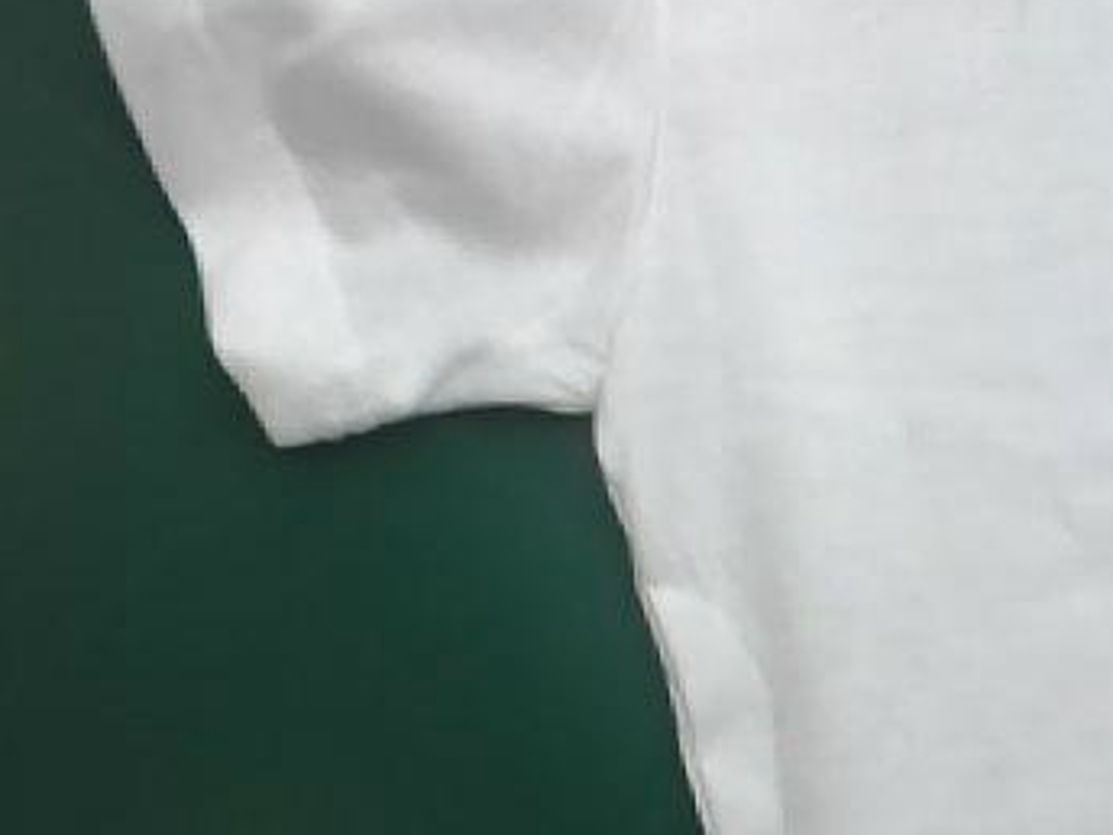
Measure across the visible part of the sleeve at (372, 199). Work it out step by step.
Physical size ~ 8.8 cm
Edge pixels: (173, 199), (645, 199)
Apparent size = 645 - 173 = 472 px
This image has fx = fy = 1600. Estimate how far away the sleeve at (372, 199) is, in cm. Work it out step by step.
Distance = focal length * physical size / apparent size = 1600 * 8.8 / 472 = 29.8 cm
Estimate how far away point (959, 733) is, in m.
0.269
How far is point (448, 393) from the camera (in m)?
0.283
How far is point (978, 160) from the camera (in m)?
0.271
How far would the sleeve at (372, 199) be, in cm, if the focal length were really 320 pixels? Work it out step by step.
Distance = focal length * physical size / apparent size = 320 * 8.8 / 472 = 6.0 cm
